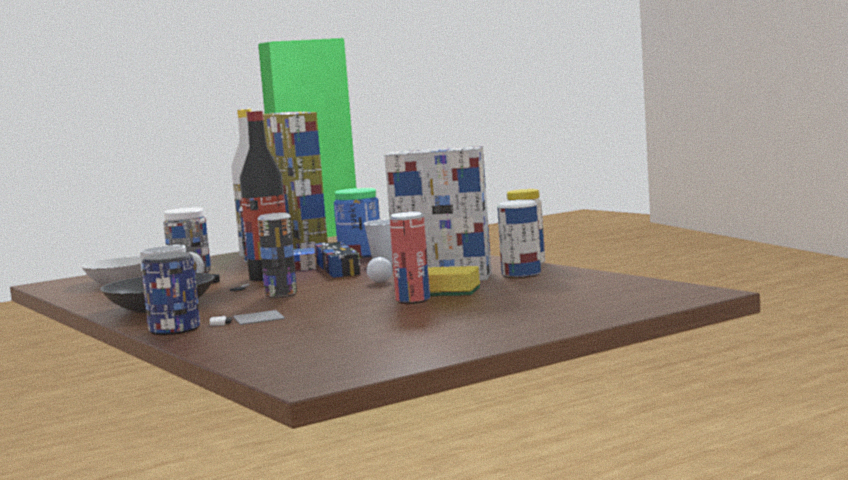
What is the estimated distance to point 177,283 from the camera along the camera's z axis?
5.487 feet

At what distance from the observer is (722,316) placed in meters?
1.63

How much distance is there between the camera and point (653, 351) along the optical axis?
161.98 inches

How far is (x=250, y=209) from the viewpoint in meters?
2.08

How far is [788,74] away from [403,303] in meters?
4.64

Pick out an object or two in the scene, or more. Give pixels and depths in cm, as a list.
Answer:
- can (170, 293): 167.0 cm

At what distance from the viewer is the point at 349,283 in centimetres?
200.4

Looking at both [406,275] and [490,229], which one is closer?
[406,275]

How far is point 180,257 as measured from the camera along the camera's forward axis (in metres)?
1.68

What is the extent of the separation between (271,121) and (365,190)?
1.038ft

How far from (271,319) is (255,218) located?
387 millimetres

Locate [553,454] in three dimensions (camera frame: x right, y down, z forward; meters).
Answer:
(0.341, 0.564, 3.095)

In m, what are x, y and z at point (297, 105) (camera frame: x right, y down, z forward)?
(-0.390, -0.415, 3.631)

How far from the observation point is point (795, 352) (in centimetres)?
395.5

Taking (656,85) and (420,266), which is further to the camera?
(656,85)

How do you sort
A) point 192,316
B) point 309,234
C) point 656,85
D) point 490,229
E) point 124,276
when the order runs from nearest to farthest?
point 192,316 < point 124,276 < point 309,234 < point 656,85 < point 490,229

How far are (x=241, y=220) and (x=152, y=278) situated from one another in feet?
2.15

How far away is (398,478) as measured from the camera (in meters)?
3.00
